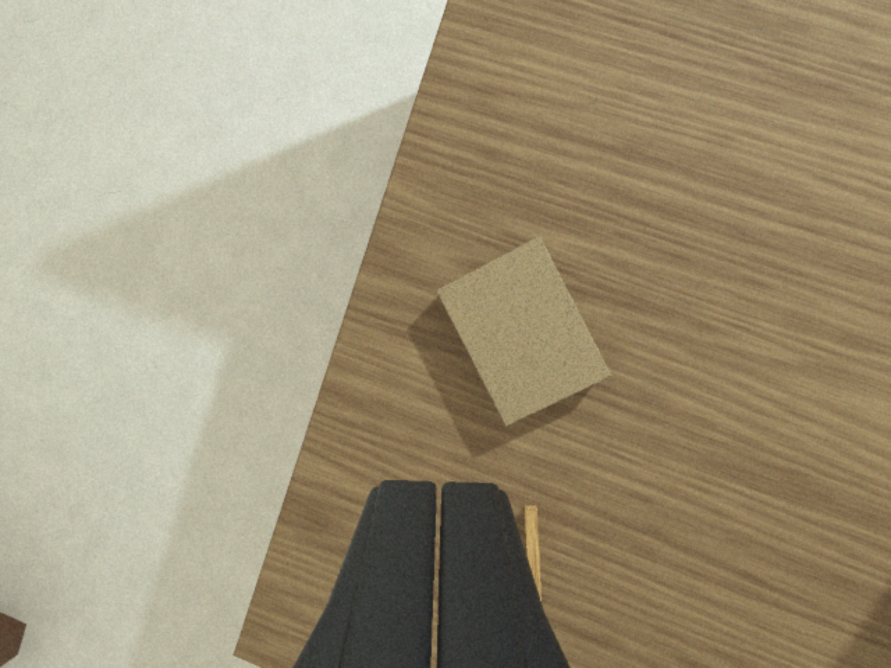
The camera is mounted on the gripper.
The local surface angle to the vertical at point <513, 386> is 90°.
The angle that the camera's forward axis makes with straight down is 8°.
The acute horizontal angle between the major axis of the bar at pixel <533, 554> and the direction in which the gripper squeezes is 85°.
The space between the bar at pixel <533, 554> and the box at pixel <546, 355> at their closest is 6.5 cm.
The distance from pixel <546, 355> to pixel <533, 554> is 14.4 cm.
